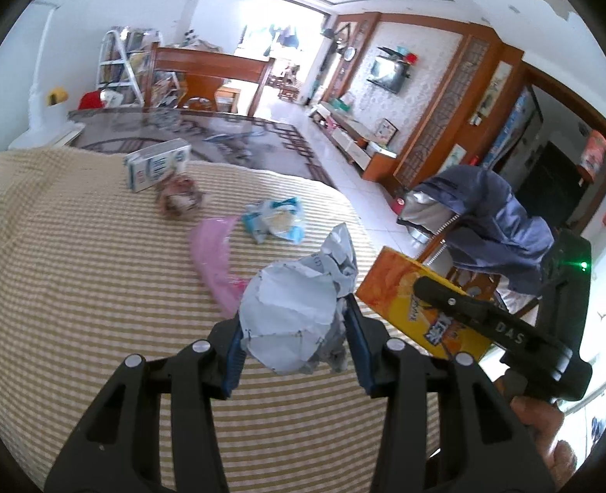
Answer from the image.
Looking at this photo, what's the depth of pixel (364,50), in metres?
I'd estimate 2.89 metres.
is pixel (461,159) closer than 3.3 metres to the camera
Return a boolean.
True
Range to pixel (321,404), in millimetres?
Approximately 200 millimetres.
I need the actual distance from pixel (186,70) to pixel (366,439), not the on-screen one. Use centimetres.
I get 93 centimetres.
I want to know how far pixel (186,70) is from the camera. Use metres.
It's about 0.53 metres away.
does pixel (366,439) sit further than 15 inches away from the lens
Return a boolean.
False
